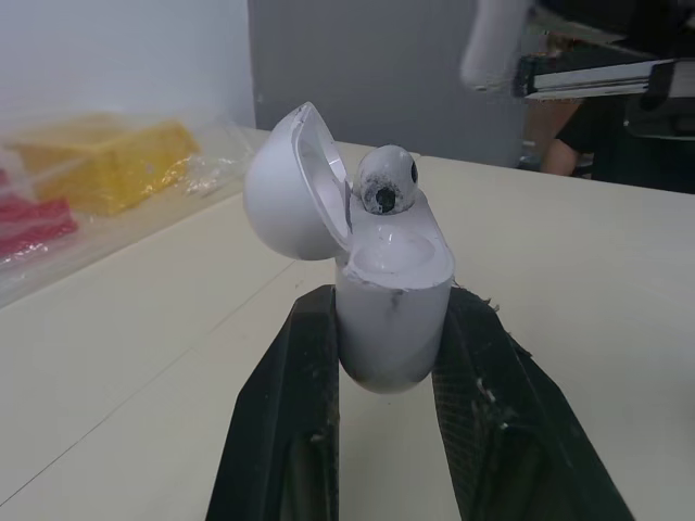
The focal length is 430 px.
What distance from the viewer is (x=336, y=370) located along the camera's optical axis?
2.66 inches

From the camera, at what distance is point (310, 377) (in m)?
0.063

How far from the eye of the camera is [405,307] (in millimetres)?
68

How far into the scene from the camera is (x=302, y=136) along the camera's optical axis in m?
0.073

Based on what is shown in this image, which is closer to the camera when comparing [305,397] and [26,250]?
[305,397]

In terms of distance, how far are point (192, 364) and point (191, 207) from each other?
0.227m

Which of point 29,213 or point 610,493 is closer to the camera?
point 610,493

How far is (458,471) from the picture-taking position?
7.0 centimetres

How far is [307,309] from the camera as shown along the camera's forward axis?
0.077 metres

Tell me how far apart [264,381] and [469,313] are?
0.122ft

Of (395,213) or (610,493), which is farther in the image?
(395,213)

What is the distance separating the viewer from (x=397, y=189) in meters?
0.078

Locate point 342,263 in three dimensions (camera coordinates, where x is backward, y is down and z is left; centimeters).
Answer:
(-7.3, 0.1, 0.1)

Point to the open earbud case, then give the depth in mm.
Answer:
[393,284], 67 mm

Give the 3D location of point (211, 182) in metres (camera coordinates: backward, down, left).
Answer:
(-0.469, -0.087, 0.152)

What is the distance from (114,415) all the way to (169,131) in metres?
0.364

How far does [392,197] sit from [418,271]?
17 mm

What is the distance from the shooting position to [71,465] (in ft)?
0.570
